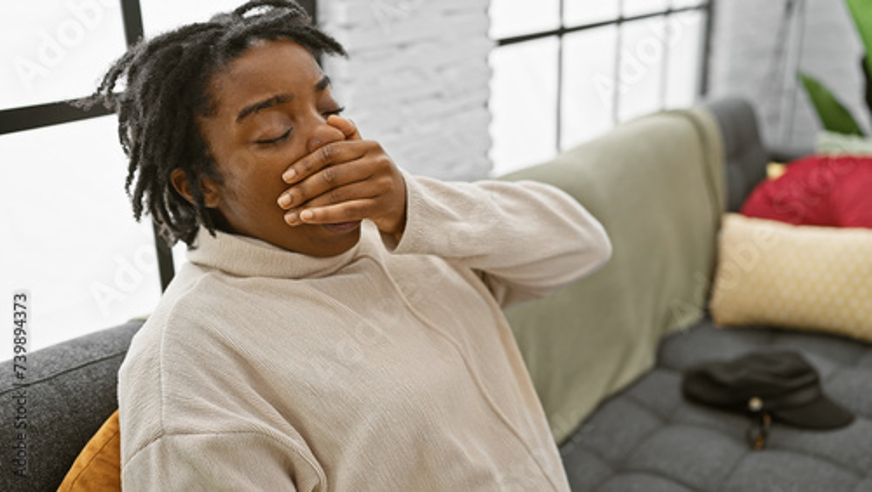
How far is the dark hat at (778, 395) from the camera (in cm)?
183.5
